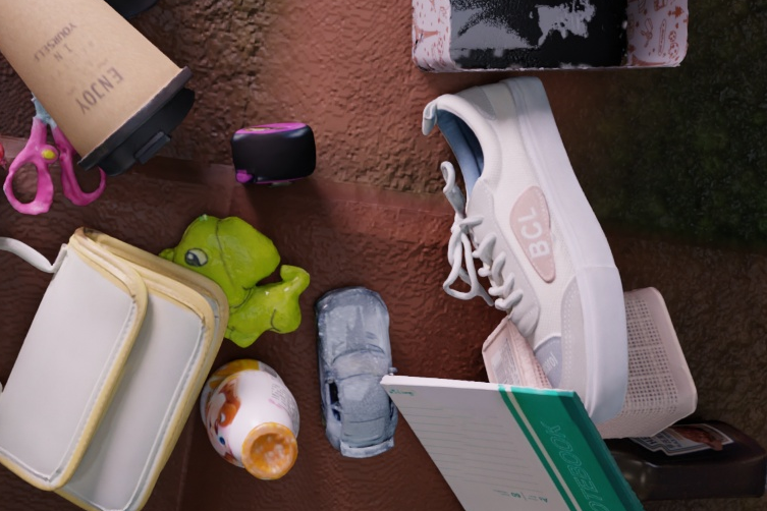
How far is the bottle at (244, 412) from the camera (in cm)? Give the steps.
Opposite edges: (254, 359), (255, 477)
Real size ≈ 7.8 cm
Size in the image = √((255 - 254)² + (477 - 359)²) = 118 px
Focal length ≈ 930 px
Depth = focal length · real size / size in the image = 930 · 7.8 / 118 = 61.5 cm
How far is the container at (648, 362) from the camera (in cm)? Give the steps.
Opposite edges: (489, 381), (678, 339)
Real size ≈ 13.7 cm
Size in the image = √((678 - 489)² + (381 - 339)²) = 194 px
Depth = focal length · real size / size in the image = 930 · 13.7 / 194 = 65.7 cm
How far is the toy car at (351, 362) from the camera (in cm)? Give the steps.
Opposite edges: (349, 286), (362, 458)
Real size ≈ 12.4 cm
Size in the image = √((362 - 349)² + (458 - 286)²) = 172 px
Depth = focal length · real size / size in the image = 930 · 12.4 / 172 = 67.0 cm
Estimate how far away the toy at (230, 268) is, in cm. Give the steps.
Opposite edges: (192, 222), (295, 331)
Real size ≈ 10.4 cm
Size in the image = √((295 - 192)² + (331 - 222)²) = 150 px
Depth = focal length · real size / size in the image = 930 · 10.4 / 150 = 64.5 cm
